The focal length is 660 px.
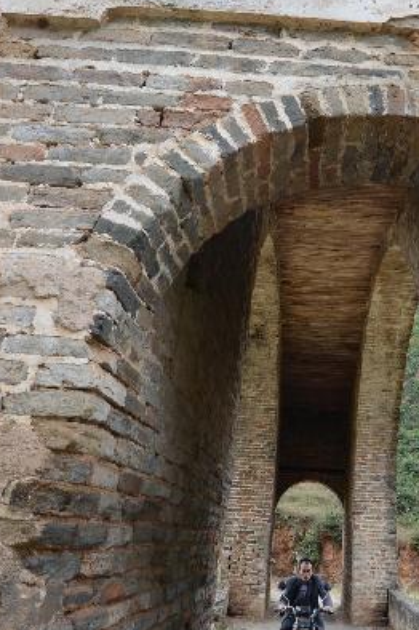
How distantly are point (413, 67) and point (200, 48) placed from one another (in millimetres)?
884

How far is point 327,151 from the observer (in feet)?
8.84

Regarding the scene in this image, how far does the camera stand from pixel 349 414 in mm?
14606

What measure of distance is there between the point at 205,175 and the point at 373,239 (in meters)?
6.81

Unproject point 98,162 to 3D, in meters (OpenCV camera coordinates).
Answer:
(-0.39, -0.56, 2.47)

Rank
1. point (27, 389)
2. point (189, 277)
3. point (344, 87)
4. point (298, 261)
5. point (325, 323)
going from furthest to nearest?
1. point (325, 323)
2. point (298, 261)
3. point (189, 277)
4. point (344, 87)
5. point (27, 389)

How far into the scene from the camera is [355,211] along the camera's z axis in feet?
26.2

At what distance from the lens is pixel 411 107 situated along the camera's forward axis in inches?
98.3

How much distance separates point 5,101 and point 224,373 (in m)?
2.52

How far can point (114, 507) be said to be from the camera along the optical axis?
94.1 inches

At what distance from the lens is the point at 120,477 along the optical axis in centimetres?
245

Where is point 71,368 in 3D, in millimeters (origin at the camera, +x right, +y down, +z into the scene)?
(-409, 159, 2118)

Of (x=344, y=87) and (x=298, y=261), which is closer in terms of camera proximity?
(x=344, y=87)

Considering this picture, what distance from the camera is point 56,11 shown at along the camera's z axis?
9.12 ft

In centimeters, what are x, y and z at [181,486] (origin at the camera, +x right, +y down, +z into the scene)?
(-13, 90, 360)

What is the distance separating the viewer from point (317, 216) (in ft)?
27.2

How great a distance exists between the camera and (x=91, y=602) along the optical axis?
2253 millimetres

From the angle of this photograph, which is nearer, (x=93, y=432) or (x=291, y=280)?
(x=93, y=432)

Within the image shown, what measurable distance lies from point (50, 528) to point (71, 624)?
1.12 ft

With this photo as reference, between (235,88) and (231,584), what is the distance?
36.1 feet

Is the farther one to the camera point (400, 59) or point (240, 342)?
point (240, 342)

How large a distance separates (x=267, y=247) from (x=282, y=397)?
22.9 feet

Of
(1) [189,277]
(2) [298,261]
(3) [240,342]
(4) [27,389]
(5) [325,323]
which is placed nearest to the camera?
(4) [27,389]
